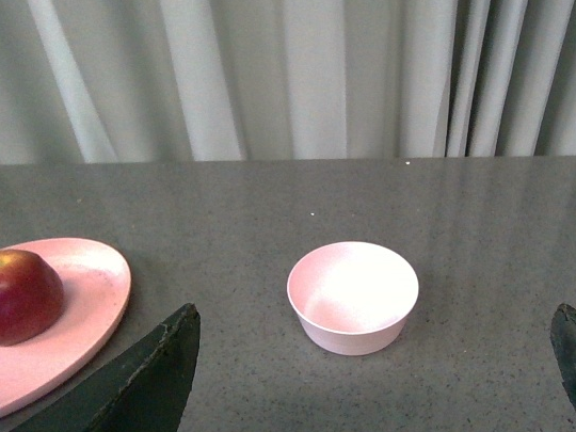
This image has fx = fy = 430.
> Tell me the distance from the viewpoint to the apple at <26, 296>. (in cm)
Approx. 37.6 centimetres.
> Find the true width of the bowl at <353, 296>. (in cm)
Approx. 12.2 centimetres.
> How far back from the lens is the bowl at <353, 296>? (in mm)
Approx. 444 millimetres.
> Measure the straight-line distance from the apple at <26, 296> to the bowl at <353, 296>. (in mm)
Approx. 303 millimetres.
